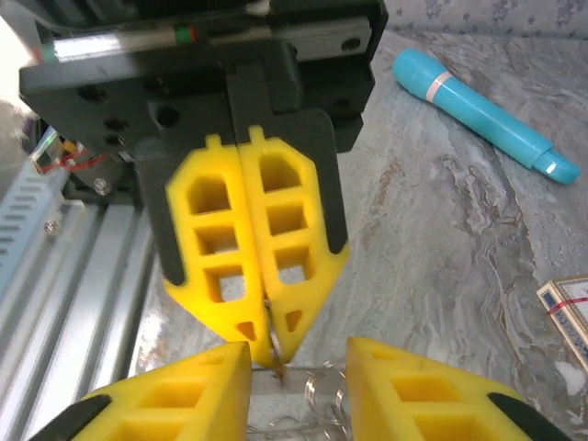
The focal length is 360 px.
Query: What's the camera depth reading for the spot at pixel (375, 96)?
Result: around 17.4 in
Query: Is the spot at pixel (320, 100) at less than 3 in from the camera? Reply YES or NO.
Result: NO
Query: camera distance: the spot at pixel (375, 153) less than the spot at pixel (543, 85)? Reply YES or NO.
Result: YES
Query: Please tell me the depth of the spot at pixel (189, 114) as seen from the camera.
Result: around 3.8 in
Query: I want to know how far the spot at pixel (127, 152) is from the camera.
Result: around 4.7 in
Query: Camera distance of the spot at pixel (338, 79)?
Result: around 4.8 in
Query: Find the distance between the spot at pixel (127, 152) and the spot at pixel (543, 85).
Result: around 22.3 in
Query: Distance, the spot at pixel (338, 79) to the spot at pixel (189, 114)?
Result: around 2.1 in
